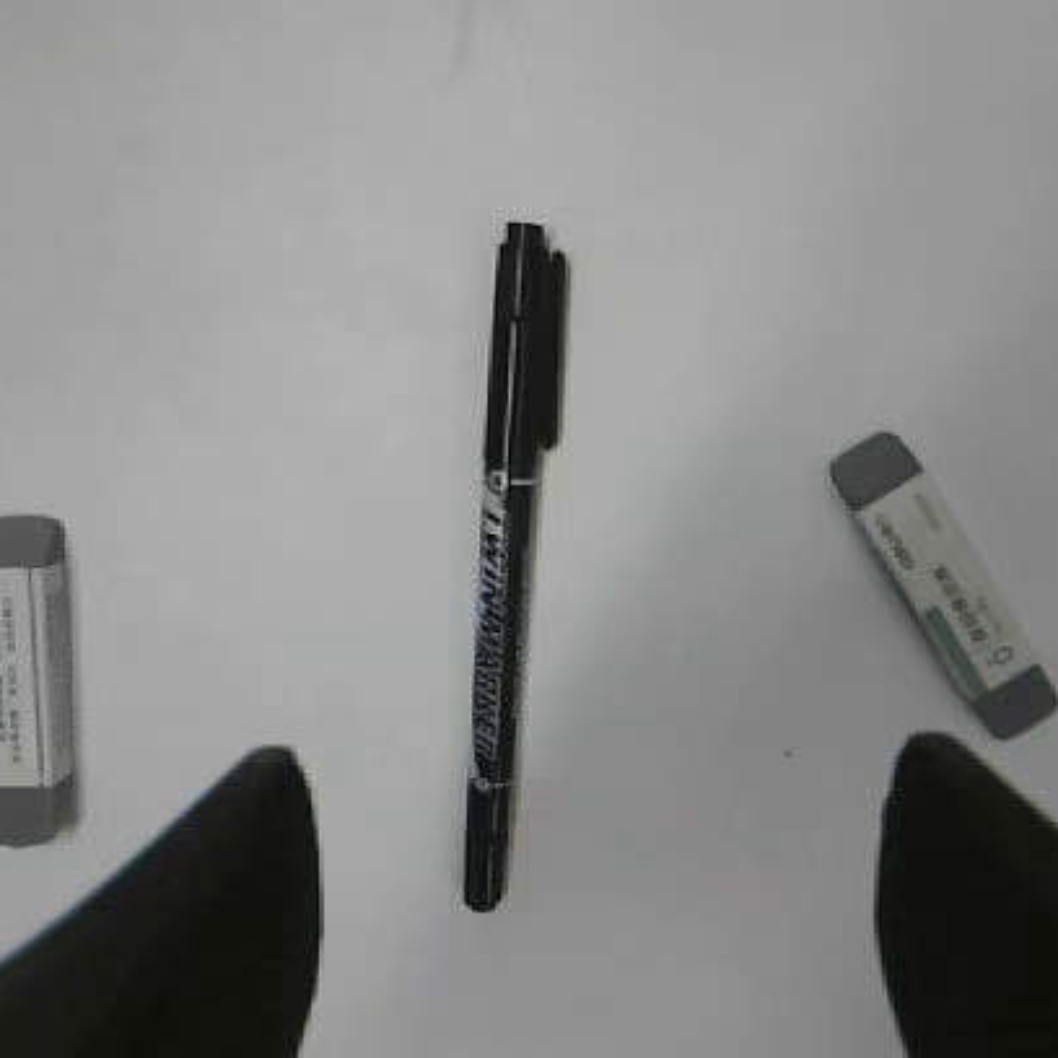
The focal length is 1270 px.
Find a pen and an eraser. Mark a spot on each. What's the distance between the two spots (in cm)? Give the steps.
Pen: at (530, 283), depth ≈ 24.2 cm
Eraser: at (19, 558), depth ≈ 25.1 cm
Offset across the image ≈ 11.3 cm
Depth offset = 25.1 - 24.2 = 0.9 cm
Straight-line distance = √(offset across the image² + depth offset²) = √(11.3² + 0.9²) = 11.3 cm
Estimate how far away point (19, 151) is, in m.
0.25
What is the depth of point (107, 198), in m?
0.25
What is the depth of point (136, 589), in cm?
25.9
